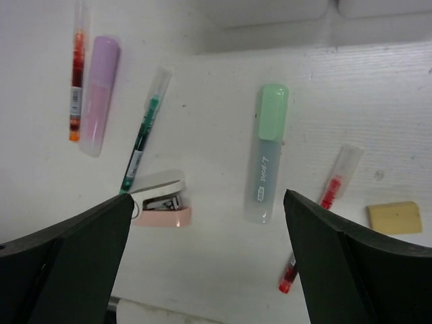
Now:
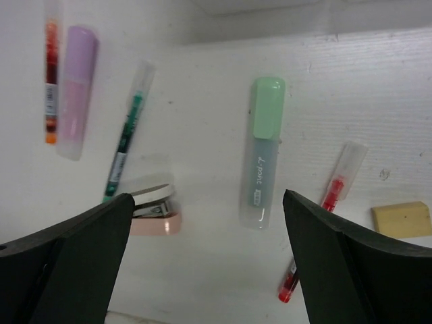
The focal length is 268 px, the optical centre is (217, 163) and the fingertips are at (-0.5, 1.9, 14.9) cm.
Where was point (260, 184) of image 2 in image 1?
[264, 181]
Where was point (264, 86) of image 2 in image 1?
[269, 92]
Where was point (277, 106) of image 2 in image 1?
[280, 111]
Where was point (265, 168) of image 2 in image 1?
[269, 167]
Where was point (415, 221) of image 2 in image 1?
[406, 219]
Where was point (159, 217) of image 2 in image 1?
[171, 210]
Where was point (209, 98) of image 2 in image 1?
[219, 103]
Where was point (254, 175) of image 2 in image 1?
[259, 173]
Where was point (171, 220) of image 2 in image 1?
[181, 213]
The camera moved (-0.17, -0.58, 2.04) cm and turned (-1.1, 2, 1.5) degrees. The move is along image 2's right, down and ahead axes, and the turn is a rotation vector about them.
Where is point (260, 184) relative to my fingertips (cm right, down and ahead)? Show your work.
Match in image 1: (264, 181)
Lens distortion: small
Without the rotation = (264, 181) rotated by (1.1, -2, -1.5) degrees = (255, 175)
Shift in y = 175 − 184 = -9 px, too small to triangulate
Estimated depth ≈ 21.0 cm
Right of the camera = (x − centre x) × depth / focal length = (260 − 217) × 21.0 / 268 = 3.4 cm
Down from the camera = (y − centre y) × depth / focal length = (184 − 163) × 21.0 / 268 = 1.6 cm
Offset = (right, down, depth) − fingertips = (3.4, 1.6, 21.0) − (-0.5, 1.9, 14.9) = (3.9, -0.3, 6.1) cm
Between the fingers? no
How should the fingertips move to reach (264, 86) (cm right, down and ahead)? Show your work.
Match in image 1: (269, 92)
Lens distortion: small
Without the rotation = (269, 92) rotated by (1.1, -2, -1.5) degrees = (258, 86)
Shift in x = 258 − 264 = -6 px, too small to triangulate
Estimated depth ≈ 19.3 cm
Right of the camera = (x − centre x) × depth / focal length = (264 − 217) × 19.3 / 268 = 3.4 cm
Down from the camera = (y − centre y) × depth / focal length = (86 − 163) × 19.3 / 268 = -5.5 cm
Offset = (right, down, depth) − fingertips = (3.4, -5.5, 19.3) − (-0.5, 1.9, 14.9) = (3.9, -7.4, 4.4) cm
Between the fingers? no
